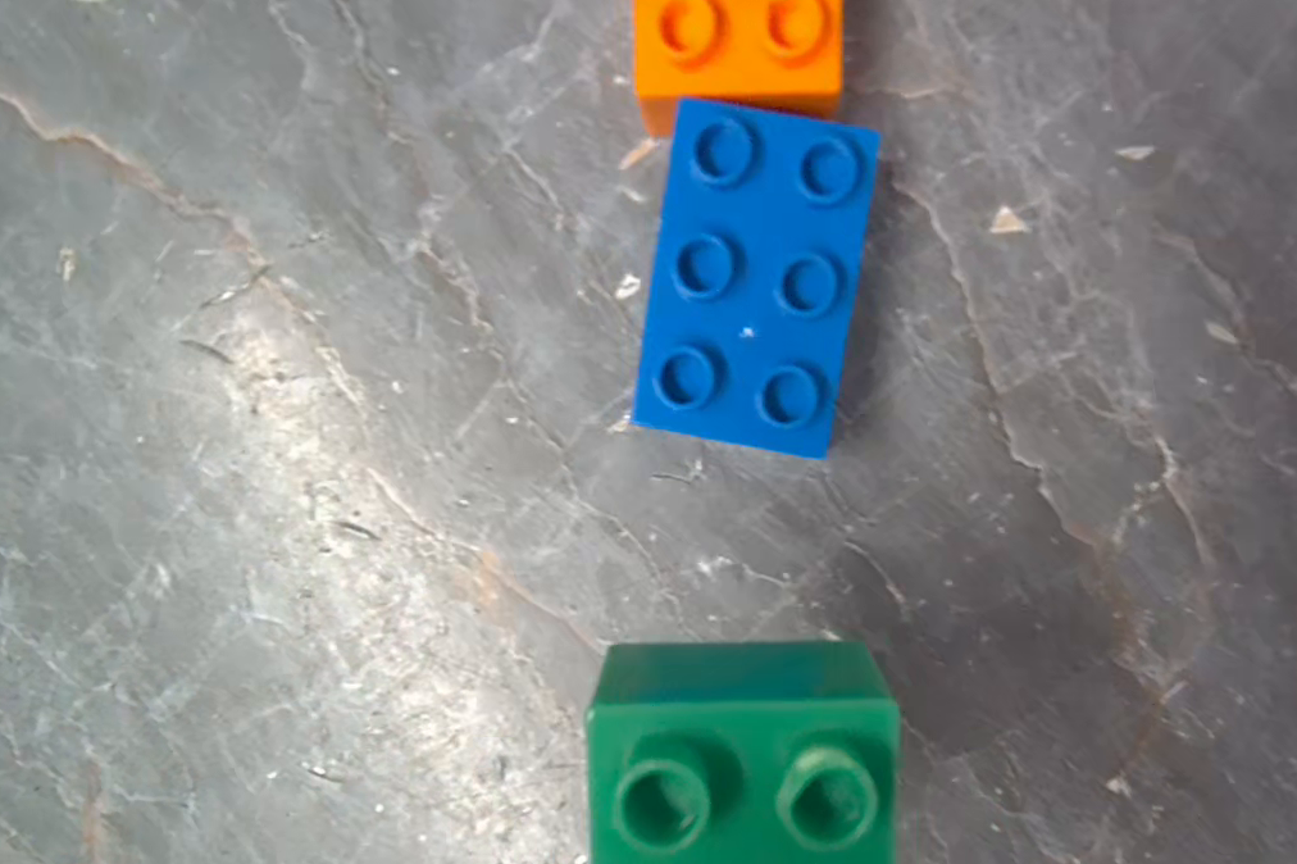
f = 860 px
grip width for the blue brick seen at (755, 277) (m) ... 0.032
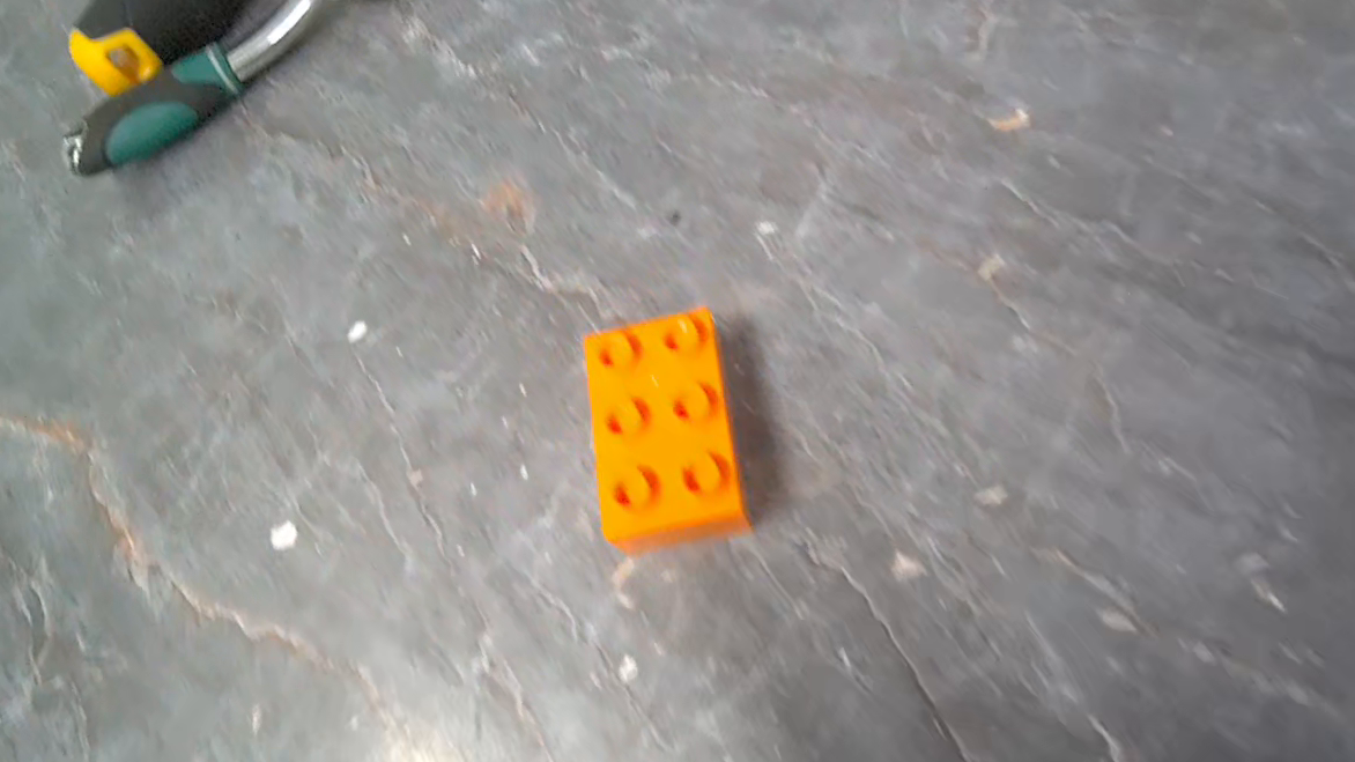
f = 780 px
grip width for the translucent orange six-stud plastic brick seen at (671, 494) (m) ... 0.031
